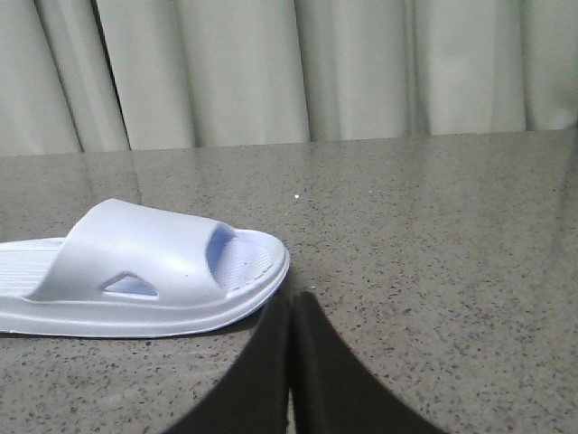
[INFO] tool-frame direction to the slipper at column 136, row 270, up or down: down
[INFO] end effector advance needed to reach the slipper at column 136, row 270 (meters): 0.121
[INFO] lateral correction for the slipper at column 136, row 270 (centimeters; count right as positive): -8.5
